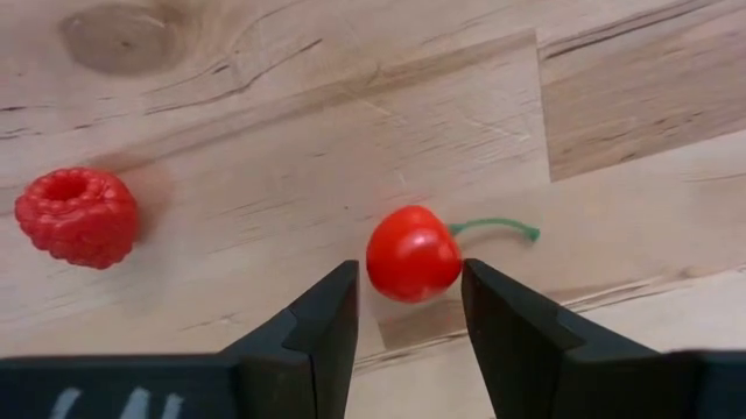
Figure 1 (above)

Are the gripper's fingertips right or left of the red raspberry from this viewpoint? right
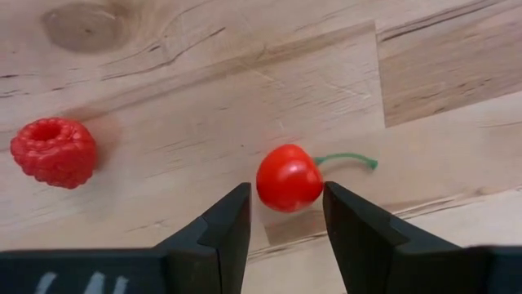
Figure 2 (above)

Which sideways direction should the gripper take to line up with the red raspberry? left
